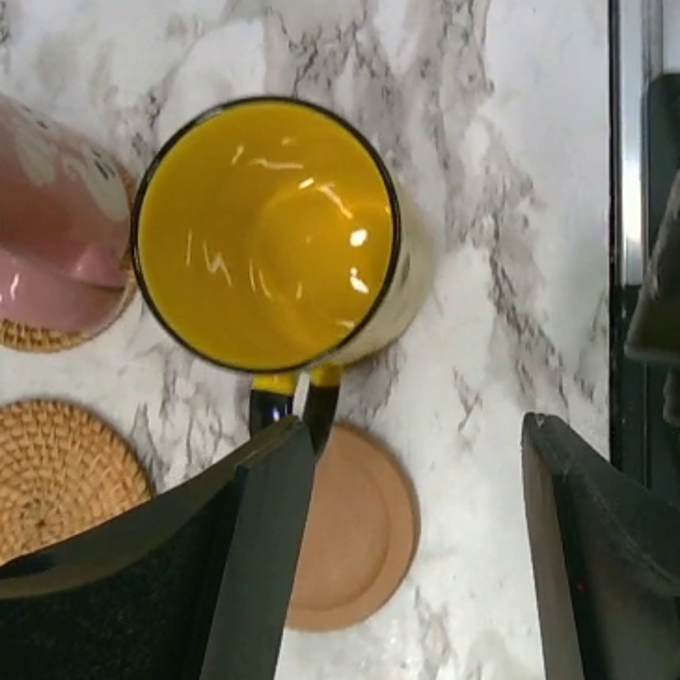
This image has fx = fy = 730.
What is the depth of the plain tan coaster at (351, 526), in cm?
31.3
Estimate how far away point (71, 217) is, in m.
0.27
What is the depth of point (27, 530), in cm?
32.7
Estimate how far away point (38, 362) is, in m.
0.33
